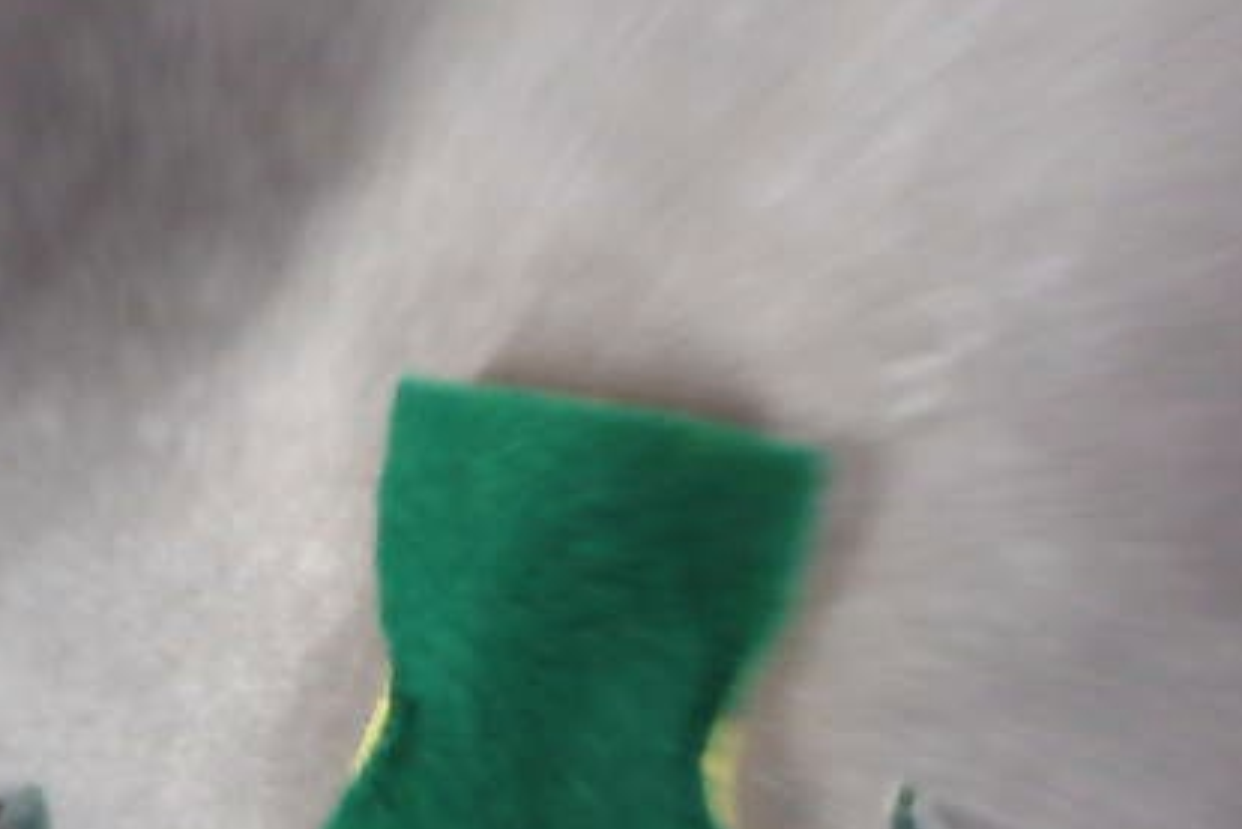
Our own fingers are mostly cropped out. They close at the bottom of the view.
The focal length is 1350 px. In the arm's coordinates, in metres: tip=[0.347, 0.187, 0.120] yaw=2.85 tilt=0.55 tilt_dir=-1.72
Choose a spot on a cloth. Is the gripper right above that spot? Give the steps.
Cloth: pixel (555, 728)
Going straight down, the gripper lands at: (508, 812)
Offset right in the picture ≈ 0.008 m
Offset up in the picture ≈ 0.013 m
Picture right, in the arm's axes = (cos(yaw), sin(yaw)) = (cos(2.85), sin(2.85)) = (-0.958, 0.287)
Picture up, in the arm's axes = (-sin(yaw), cos(yaw)) = (-0.287, -0.958)
Move = offset right × picture right + offset up × picture up = 0.008 × (-0.958, 0.287) + 0.013 × (-0.287, -0.958) = (-0.011, -0.010) m
New position = tip + move = (0.347, 0.187) + (-0.011, -0.010) = (0.336, 0.177) m
Distance to move = √((-0.011)² + (-0.010)²) = 0.015 m
Lined up (within 0.02 m)? 0.015 < 0.02, so yes
